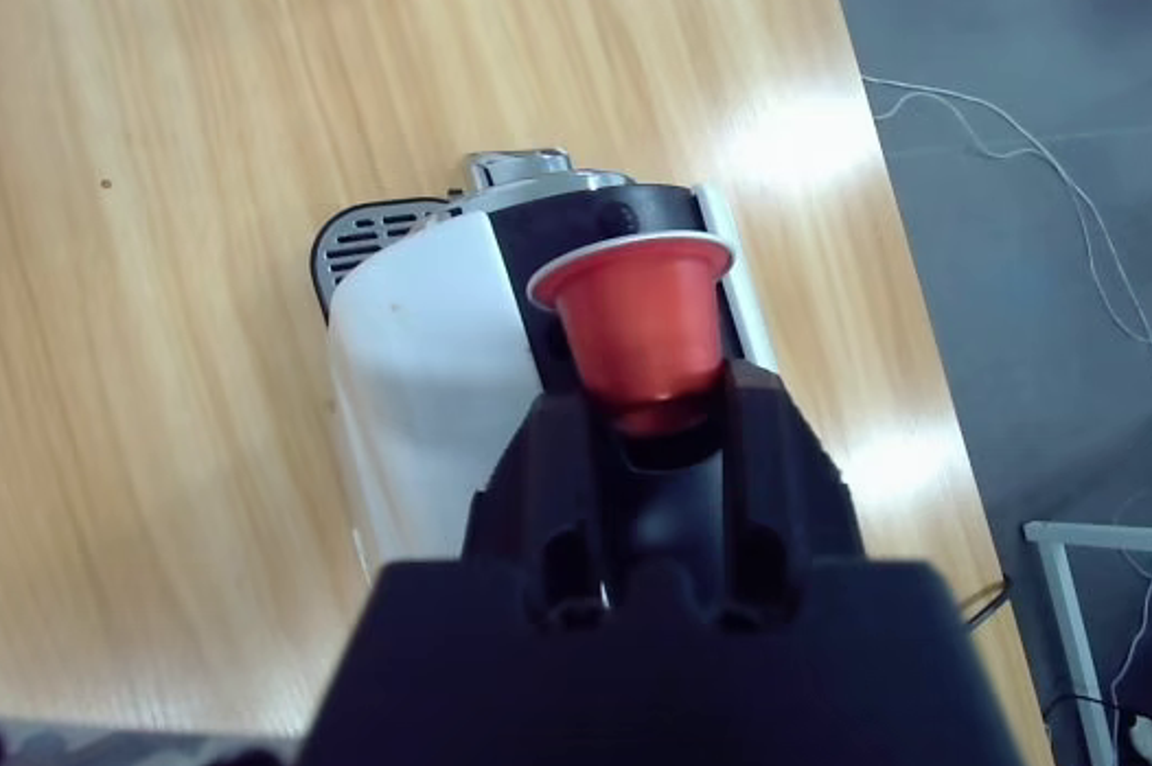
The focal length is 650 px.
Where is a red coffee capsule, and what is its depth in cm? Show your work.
Location: (631, 314)
Opposite edges: (630, 237), (630, 434)
Apparent size = 434 - 237 = 197 px
Actual size ≈ 3.3 cm
Distance from the camera = focal length * actual size / apparent size = 650 * 3.3 / 197 = 10.9 cm
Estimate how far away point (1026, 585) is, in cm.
167.2
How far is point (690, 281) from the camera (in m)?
0.11
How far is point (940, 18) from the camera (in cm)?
173.9
